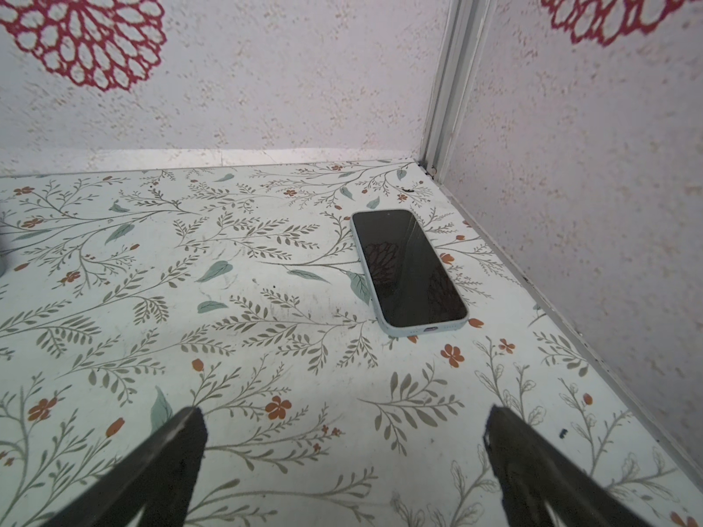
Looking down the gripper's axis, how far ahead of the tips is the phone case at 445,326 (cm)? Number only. 12
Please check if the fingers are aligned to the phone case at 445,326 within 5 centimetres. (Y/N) N
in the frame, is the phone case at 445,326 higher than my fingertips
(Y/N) Y
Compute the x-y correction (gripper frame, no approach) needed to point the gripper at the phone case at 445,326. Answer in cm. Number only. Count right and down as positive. [8, 6]
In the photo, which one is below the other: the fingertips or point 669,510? point 669,510
